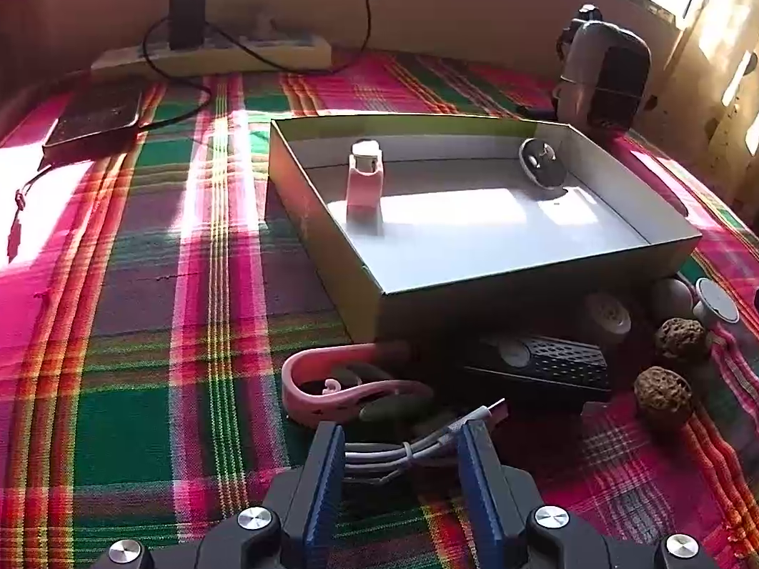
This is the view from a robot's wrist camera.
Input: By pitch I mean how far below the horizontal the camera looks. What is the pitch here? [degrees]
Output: about 42 degrees
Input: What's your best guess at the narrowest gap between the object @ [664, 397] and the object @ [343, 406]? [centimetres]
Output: about 9.1 cm
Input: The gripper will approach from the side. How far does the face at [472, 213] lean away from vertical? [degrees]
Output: about 89 degrees
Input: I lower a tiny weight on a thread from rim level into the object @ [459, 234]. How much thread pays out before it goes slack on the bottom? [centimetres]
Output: about 3.6 cm
